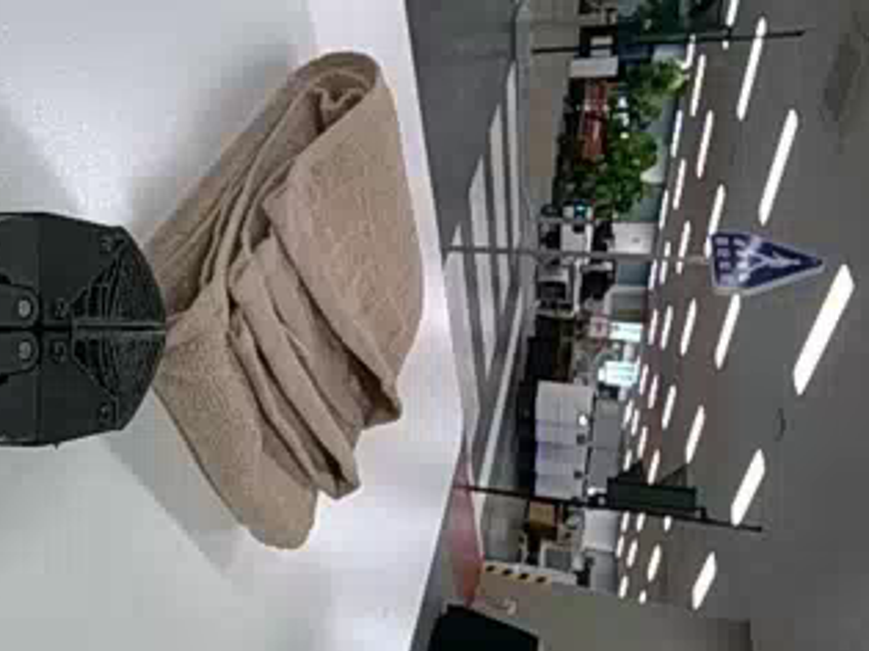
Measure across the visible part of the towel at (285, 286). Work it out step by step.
True span ≈ 26.1 cm
Edges: (274, 96), (301, 542)
Apparent span = √((301 - 274)² + (542 - 96)²) = 447 px
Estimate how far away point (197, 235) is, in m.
0.274
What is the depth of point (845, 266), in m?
3.895
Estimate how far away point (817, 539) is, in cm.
401.6
